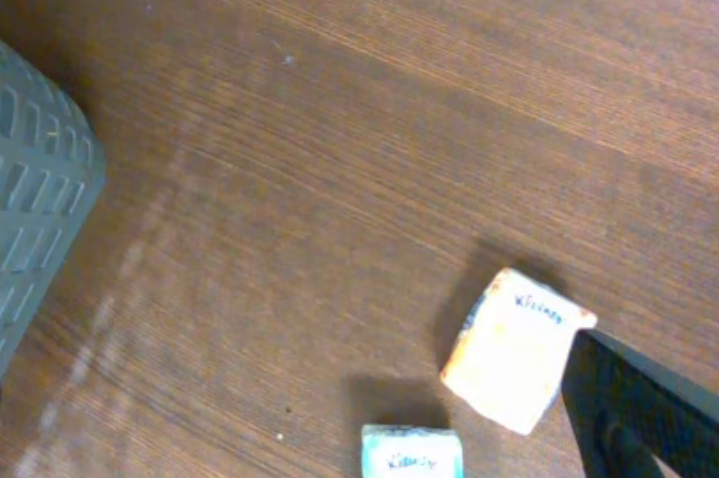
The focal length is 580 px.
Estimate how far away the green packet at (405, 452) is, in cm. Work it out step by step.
Physical span ≈ 5.5 cm
Endpoints: (362, 452), (461, 452)
Span in pixels = 461 - 362 = 99 px
Distance = focal length · physical span / span in pixels = 580 · 5.5 / 99 = 32.2 cm
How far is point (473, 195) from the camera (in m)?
0.359
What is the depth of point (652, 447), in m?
0.074
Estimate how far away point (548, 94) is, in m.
0.363
